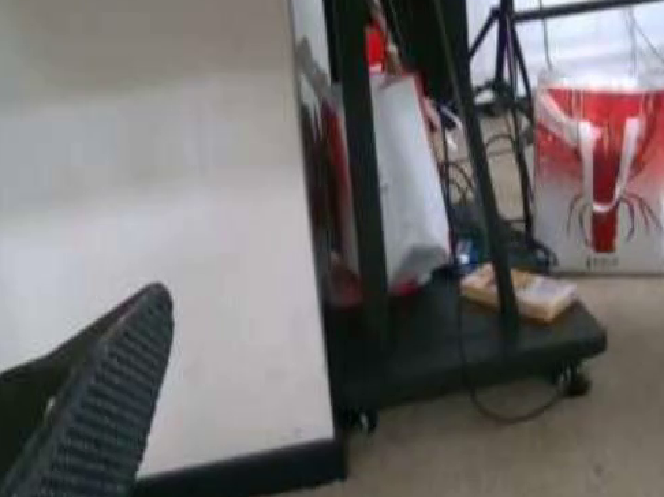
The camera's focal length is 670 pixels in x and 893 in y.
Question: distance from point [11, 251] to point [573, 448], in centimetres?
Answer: I'd say 77.0 centimetres.

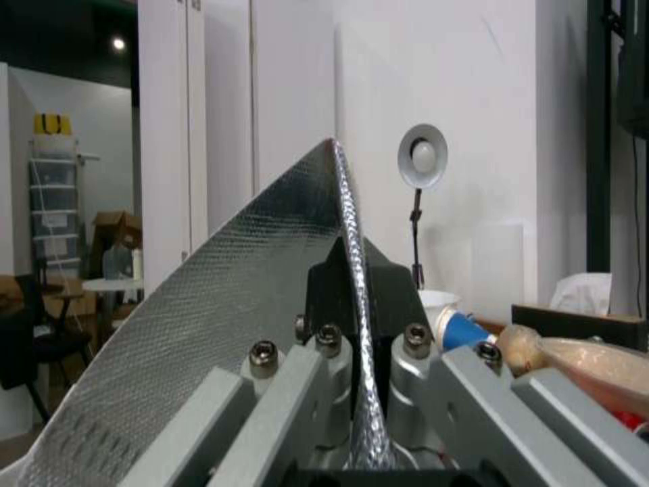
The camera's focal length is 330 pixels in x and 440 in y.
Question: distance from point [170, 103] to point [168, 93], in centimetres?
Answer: I'd say 3.0 centimetres.

